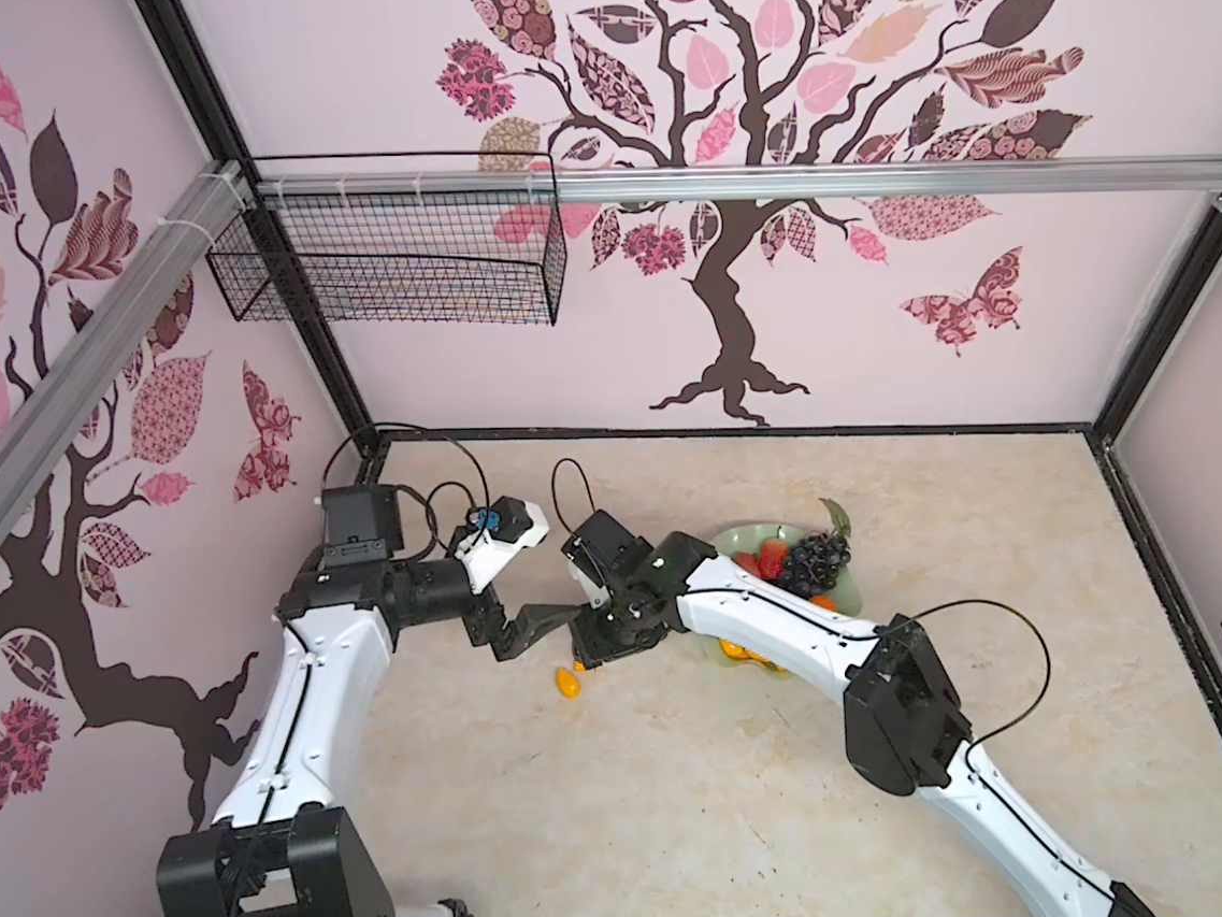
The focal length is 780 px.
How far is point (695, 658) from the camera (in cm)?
98.6
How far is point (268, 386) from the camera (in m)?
1.00
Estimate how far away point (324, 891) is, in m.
0.41
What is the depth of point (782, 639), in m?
0.65
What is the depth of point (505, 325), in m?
0.89
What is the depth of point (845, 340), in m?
1.17
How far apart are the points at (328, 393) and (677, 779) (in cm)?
75.8
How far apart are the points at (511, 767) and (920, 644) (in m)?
0.52
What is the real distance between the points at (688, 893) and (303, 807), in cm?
49.7
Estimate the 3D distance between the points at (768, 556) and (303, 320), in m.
0.70
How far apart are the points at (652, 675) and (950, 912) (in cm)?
41.7
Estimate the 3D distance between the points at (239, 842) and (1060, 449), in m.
1.16
